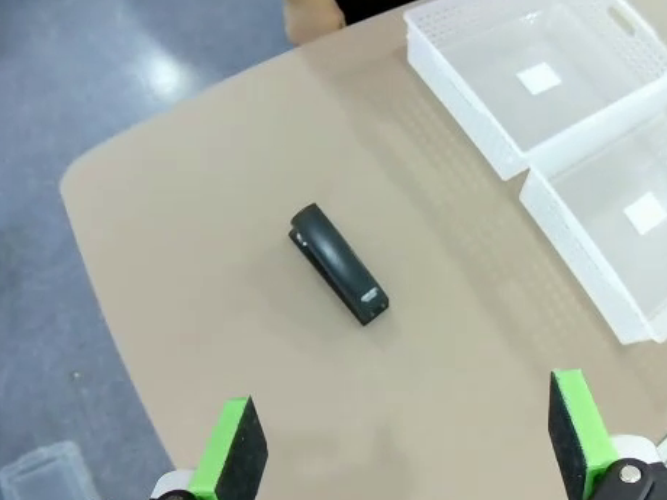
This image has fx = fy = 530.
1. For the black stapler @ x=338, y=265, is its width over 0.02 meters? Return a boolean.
True
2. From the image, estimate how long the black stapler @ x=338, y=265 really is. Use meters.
0.12 meters.
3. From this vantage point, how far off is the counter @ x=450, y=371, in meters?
0.48 meters.
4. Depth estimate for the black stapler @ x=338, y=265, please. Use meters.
0.46 meters.
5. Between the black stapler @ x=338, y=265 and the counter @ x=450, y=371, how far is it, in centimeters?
14 centimeters.
